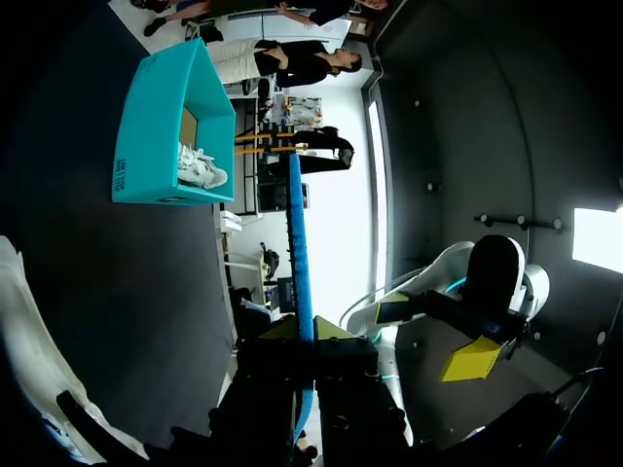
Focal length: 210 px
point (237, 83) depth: 175 cm
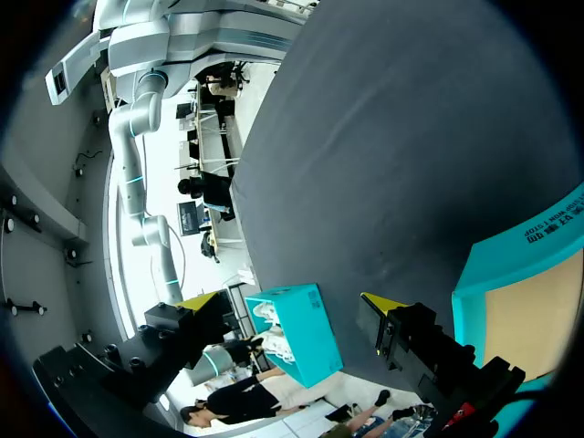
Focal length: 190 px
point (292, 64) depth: 42 cm
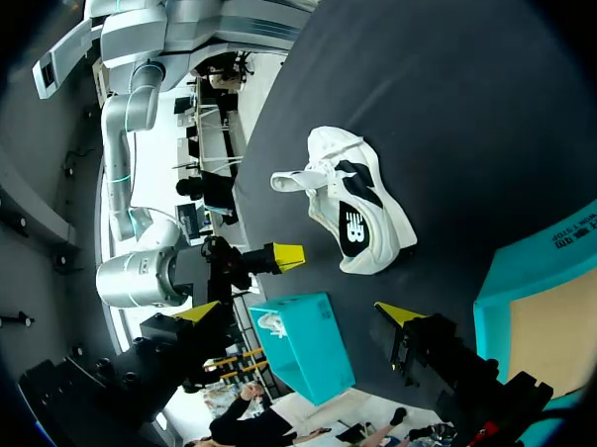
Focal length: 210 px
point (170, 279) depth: 25 cm
